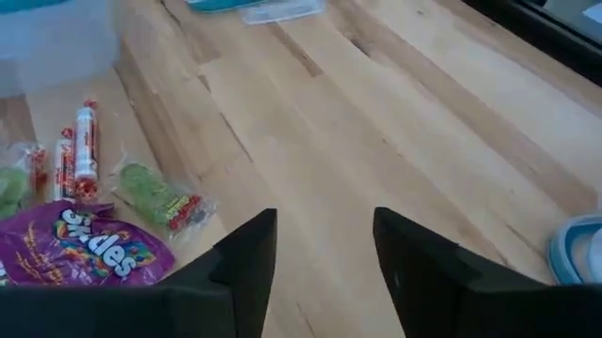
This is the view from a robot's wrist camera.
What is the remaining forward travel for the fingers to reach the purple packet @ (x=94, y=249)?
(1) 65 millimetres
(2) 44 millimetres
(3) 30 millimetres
2
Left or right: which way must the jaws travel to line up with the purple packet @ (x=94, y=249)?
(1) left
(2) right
1
